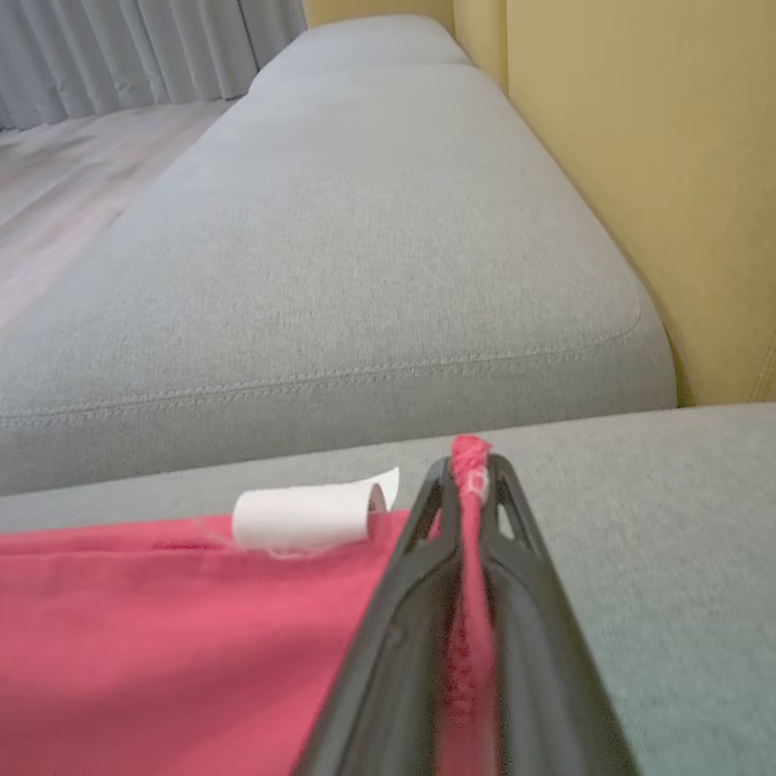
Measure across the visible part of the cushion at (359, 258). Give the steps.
Real size: about 49.1 cm
Edge pixels: (41, 300), (601, 227)
Size in pixels = sqrt((601 - 41)^2 + (300 - 227)^2) = 565 px
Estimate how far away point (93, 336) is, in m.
0.388
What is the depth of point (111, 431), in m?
0.361
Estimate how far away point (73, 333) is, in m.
0.392
